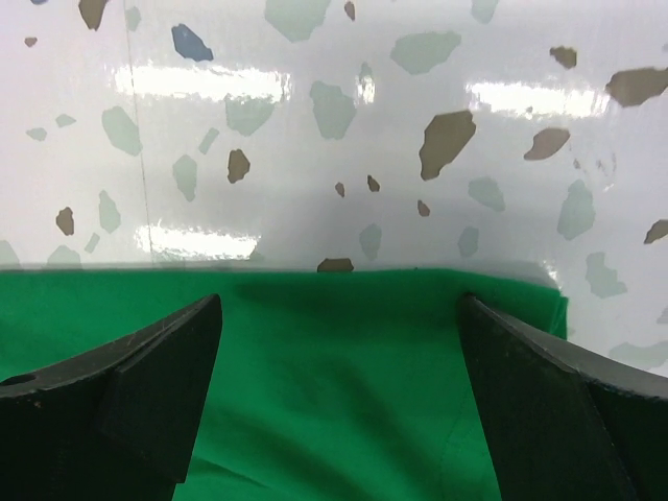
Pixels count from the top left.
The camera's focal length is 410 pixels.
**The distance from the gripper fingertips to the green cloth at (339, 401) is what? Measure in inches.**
Estimated at 2.0in.

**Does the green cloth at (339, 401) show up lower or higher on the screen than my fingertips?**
The green cloth at (339, 401) is lower in the photo.

